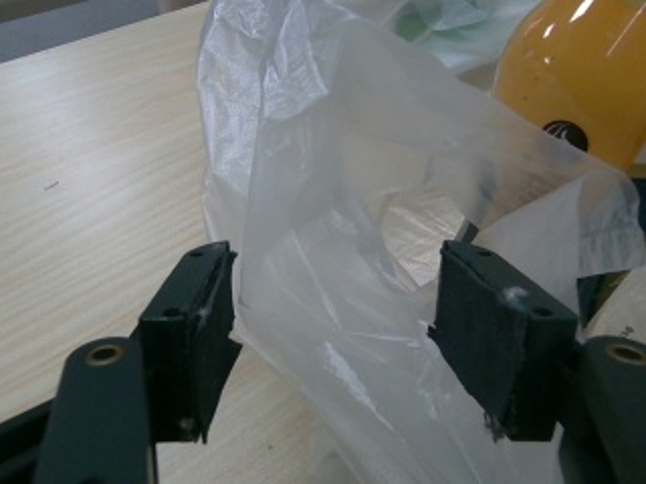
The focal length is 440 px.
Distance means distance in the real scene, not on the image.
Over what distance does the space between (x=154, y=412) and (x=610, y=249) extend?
102 millimetres

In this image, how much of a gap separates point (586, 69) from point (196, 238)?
0.614 feet

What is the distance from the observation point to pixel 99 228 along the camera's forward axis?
0.773 feet

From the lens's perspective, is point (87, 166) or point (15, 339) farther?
point (87, 166)

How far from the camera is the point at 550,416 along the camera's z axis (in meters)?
0.075

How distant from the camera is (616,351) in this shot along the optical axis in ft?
0.224

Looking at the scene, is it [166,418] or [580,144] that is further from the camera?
[580,144]

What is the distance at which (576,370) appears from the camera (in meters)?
0.071

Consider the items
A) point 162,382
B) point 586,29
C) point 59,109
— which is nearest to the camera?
point 162,382

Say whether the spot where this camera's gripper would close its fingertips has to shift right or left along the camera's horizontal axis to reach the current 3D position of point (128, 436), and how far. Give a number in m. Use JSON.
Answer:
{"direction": "left", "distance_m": 0.027}

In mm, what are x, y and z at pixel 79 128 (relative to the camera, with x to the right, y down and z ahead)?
(-173, -81, 301)

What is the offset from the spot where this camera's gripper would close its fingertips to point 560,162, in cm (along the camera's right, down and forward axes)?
(4.9, -2.5, -1.4)

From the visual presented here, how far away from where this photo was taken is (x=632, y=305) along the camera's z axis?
201mm

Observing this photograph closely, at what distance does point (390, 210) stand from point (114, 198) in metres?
0.160

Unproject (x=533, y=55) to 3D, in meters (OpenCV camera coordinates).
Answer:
(0.049, -0.043, 0.103)

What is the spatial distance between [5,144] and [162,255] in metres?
0.168

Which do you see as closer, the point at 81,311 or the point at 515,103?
the point at 515,103

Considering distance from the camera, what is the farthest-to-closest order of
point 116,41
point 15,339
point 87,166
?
point 116,41, point 87,166, point 15,339

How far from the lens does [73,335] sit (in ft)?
0.628

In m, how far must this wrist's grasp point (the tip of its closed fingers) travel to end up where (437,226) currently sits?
0.136

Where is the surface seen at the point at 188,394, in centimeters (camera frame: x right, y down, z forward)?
(-2.3, 2.6, 7.3)

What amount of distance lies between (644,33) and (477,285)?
59mm

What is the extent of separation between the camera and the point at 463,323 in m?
0.091

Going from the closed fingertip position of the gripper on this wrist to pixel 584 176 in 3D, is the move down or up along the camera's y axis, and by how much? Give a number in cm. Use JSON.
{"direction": "up", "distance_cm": 2.2}

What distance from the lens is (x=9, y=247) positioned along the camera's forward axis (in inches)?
8.92

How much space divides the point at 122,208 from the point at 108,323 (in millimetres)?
78

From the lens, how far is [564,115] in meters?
0.096
